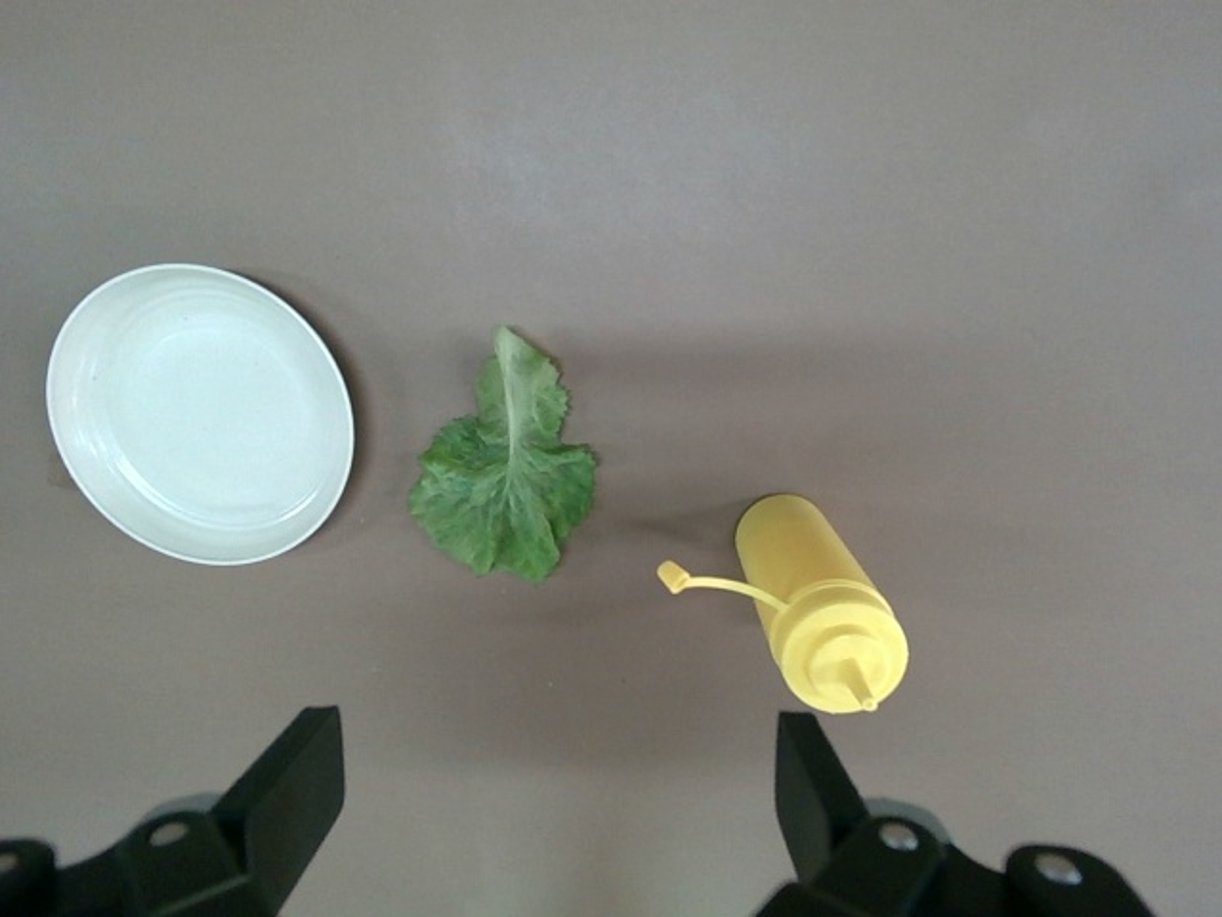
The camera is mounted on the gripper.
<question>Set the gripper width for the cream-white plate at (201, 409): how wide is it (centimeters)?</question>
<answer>20.0</answer>
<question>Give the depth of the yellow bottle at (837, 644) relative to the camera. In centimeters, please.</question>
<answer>34.8</answer>
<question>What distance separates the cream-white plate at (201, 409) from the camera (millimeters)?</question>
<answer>493</answer>
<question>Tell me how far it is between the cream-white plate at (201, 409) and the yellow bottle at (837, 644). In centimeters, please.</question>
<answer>42.7</answer>
